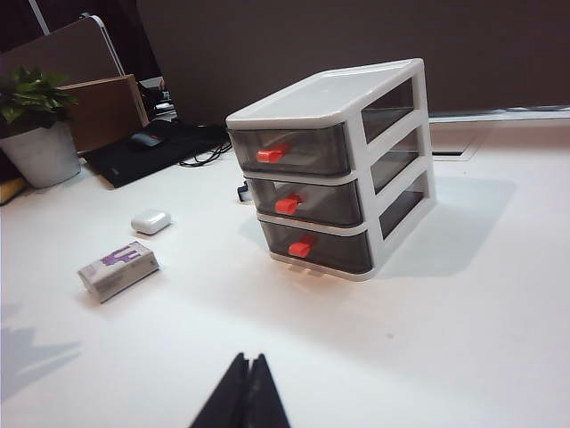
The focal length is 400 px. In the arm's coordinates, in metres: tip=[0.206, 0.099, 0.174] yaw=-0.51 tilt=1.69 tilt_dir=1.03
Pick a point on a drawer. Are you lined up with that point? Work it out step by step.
Drawer: at (341, 253)
Spot straight below the gripper: below the image
Error right in the image: about 0.027 m
Error up in the image: about 0.255 m
Image right, in the arm's axes = (cos(yaw), sin(yaw)) = (cos(-0.51), sin(-0.51)) = (0.873, -0.488)
Image up, in the arm's axes = (-sin(yaw), cos(yaw)) = (0.488, 0.873)
Move = error right * image right + error up * image up = 0.027 * (0.873, -0.488) + 0.255 * (0.488, 0.873) = (0.148, 0.209) m
Target = tip + move = (0.206, 0.099) + (0.148, 0.209) = (0.354, 0.308) m
Length of the move = sqrt(0.148^2 + 0.209^2) = 0.256 m
Lined up (within 0.02 m)? 0.256 >= 0.02, so no
